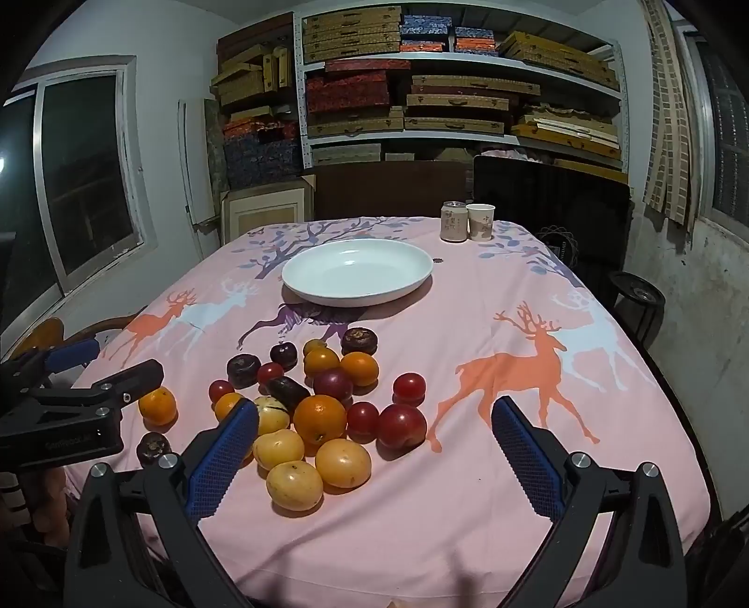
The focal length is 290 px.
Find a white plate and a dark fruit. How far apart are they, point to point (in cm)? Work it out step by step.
White plate: at (352, 273), depth: about 51.8 cm
Dark fruit: at (360, 338), depth: about 33.2 cm
Offset across the image: about 10.8 cm
Depth offset = 51.8 - 33.2 = 18.6 cm
Distance = sqrt(offset across the image^2 + depth offset^2) = sqrt(10.8^2 + 18.6^2) = 21.5 cm
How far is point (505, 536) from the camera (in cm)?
14.5
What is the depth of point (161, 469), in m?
0.06
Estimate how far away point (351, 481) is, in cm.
18.7
